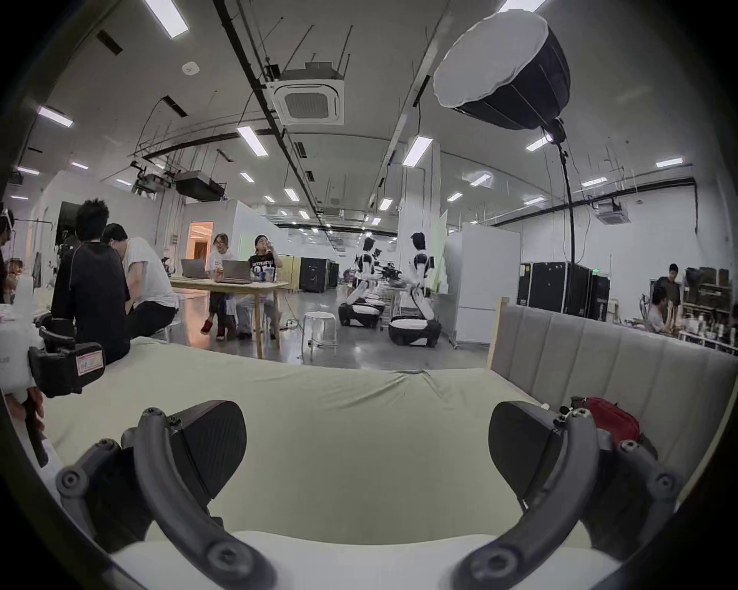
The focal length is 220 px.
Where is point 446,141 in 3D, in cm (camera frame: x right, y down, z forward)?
(216.8, -430.4, 488.2)

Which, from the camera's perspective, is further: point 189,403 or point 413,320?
point 413,320

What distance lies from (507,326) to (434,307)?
111.11 inches

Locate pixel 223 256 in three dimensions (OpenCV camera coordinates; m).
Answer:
(-1.823, -0.482, 2.310)

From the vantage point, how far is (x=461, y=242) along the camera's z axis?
2.898m

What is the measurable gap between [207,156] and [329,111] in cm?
512.5

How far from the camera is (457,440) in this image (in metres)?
0.475

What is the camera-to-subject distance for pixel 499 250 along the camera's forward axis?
2.720 metres

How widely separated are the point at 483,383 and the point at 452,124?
589.8 centimetres

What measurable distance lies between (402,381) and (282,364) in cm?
51.6

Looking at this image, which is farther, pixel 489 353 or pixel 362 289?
pixel 362 289

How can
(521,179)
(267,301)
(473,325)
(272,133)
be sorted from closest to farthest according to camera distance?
(267,301) → (473,325) → (272,133) → (521,179)

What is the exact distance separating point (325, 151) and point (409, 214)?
3.401 metres

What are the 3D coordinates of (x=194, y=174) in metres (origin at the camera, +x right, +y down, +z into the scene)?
(-4.748, -3.299, 4.070)

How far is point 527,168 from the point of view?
495.8cm

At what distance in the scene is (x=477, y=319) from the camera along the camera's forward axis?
2.846m

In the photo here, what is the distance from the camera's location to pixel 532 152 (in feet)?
13.653

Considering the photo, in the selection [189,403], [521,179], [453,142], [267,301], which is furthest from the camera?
[521,179]

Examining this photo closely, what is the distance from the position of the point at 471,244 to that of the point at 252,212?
688.7cm

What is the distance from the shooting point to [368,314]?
3567 mm

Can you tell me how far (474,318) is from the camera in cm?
285.0

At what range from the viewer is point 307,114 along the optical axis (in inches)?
93.19

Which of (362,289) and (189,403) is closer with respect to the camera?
(189,403)
